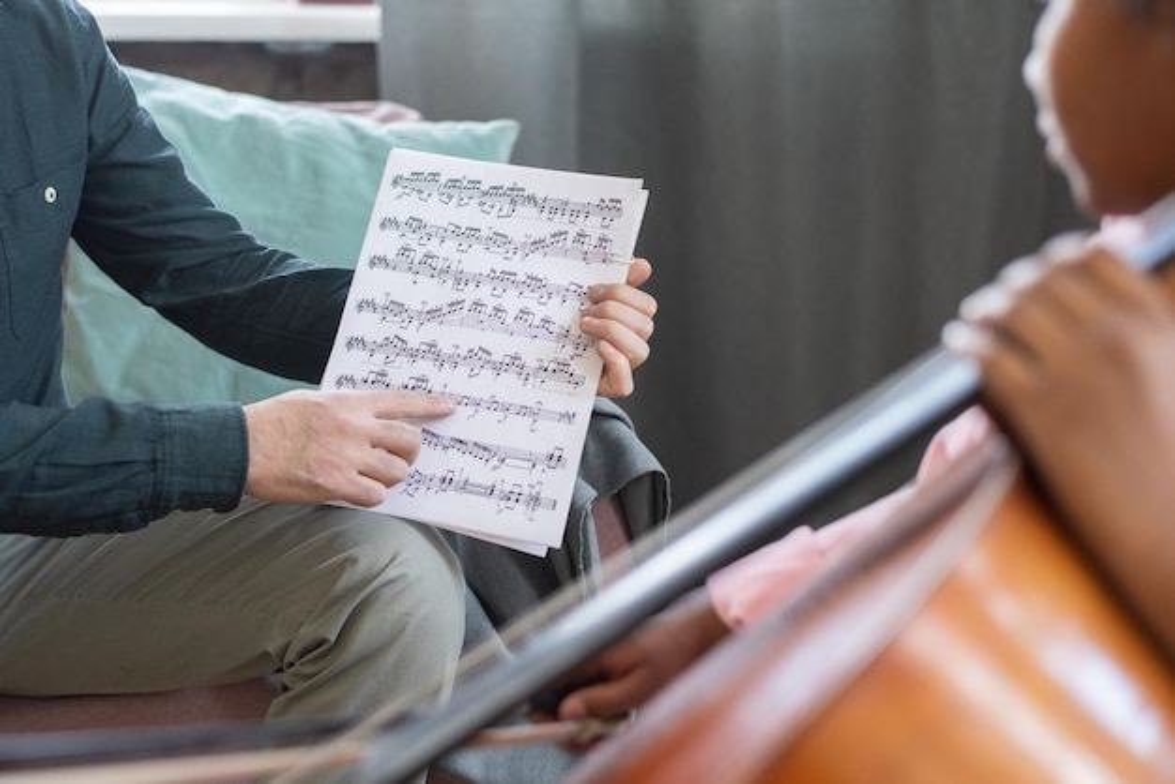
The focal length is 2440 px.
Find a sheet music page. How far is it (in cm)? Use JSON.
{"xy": [488, 331], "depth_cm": 176.4}
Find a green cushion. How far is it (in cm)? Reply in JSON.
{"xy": [271, 199], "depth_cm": 220.5}
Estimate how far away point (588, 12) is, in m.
2.519
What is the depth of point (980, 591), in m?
1.086
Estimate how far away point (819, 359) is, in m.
2.535
